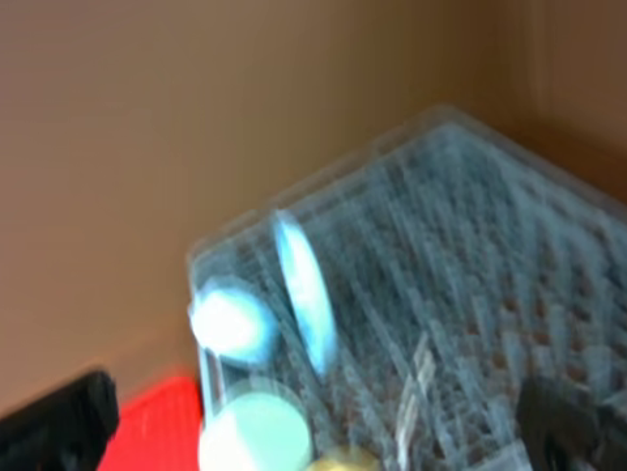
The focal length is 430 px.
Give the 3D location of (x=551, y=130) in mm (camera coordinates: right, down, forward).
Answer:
(415, -183, 729)

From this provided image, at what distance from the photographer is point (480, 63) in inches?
28.15

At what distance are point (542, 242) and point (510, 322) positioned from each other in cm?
11.2

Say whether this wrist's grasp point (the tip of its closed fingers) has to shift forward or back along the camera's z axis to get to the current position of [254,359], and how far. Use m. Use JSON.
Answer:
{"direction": "forward", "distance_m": 0.439}

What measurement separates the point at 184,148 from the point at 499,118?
0.573 metres

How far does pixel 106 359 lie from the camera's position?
30.26 inches

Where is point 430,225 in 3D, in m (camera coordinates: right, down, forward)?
(0.177, -0.015, 0.640)

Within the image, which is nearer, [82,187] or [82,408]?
[82,408]

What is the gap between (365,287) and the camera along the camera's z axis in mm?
618

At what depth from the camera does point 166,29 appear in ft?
1.764

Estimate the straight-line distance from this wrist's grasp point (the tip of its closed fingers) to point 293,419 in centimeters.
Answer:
38.7

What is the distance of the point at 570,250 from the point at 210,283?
51.2 centimetres

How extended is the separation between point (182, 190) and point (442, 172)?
0.422m

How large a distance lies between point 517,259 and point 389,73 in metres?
0.349

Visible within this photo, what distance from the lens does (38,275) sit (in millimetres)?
655

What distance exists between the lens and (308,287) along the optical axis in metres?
0.431

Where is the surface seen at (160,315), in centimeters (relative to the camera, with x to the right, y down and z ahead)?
(-27.8, 14.6, 76.9)

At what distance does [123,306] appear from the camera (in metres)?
0.735

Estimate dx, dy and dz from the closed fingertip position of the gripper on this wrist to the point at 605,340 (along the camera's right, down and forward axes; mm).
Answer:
(282, 67, 309)

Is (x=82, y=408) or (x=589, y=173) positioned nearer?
(x=82, y=408)

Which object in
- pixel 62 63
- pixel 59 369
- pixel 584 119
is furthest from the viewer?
pixel 59 369

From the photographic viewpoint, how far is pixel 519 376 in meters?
0.431

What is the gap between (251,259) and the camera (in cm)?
71.8

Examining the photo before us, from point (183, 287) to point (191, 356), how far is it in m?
0.128

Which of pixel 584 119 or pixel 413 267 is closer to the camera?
pixel 413 267

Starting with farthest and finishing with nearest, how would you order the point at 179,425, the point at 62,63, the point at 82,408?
1. the point at 179,425
2. the point at 62,63
3. the point at 82,408

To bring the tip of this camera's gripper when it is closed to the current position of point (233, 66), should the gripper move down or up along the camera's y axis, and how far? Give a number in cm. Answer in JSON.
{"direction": "up", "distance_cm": 27.0}
